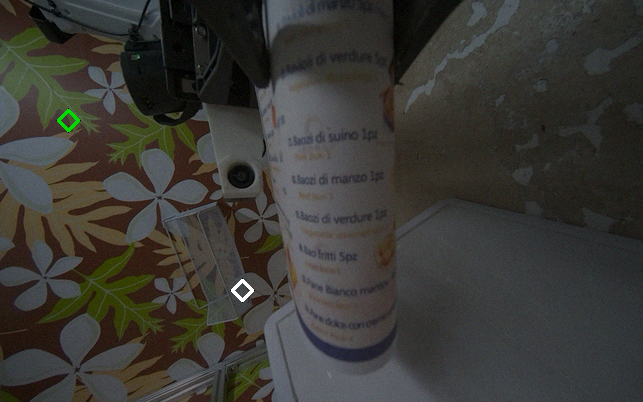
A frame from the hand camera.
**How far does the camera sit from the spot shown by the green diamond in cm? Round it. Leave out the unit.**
53

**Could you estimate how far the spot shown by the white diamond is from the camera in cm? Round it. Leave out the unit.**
59

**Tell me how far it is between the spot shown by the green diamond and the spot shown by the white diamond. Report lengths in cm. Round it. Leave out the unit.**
56

